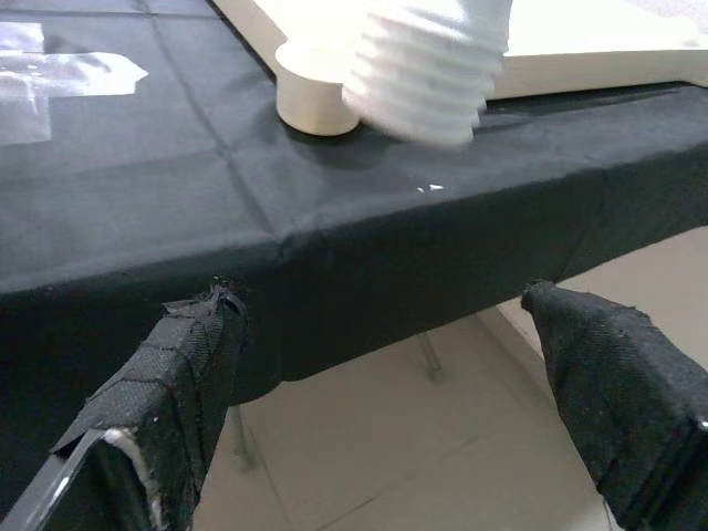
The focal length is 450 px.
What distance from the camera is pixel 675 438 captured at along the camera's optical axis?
62 millimetres

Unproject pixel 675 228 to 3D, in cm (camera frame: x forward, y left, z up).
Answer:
(40.8, -28.6, 3.4)

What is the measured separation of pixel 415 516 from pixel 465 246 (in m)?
0.73

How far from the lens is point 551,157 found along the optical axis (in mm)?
304

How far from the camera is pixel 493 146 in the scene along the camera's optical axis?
30.0cm

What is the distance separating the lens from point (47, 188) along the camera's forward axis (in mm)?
208

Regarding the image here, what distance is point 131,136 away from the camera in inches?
9.66

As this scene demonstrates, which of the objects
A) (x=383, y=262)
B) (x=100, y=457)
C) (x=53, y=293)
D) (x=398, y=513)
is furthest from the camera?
(x=398, y=513)

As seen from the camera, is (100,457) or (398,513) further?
(398,513)

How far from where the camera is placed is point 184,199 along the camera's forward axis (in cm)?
21.8

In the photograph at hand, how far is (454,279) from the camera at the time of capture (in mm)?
278

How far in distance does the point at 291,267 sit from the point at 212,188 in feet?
0.20

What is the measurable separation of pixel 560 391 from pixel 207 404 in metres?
0.07

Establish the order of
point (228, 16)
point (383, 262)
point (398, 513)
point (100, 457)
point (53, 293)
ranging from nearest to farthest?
1. point (100, 457)
2. point (53, 293)
3. point (383, 262)
4. point (228, 16)
5. point (398, 513)

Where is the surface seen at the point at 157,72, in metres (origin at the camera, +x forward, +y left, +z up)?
(0.294, 0.134, 0.127)

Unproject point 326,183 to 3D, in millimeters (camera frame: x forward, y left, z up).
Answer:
(242, 18, 44)

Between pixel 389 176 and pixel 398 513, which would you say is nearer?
pixel 389 176

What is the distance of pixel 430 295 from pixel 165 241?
0.15 meters

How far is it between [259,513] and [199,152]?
0.75m

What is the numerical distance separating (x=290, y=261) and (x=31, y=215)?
0.375 ft

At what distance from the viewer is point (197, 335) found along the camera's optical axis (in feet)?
0.25

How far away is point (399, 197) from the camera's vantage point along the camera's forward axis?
247 millimetres

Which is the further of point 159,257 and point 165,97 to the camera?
point 165,97
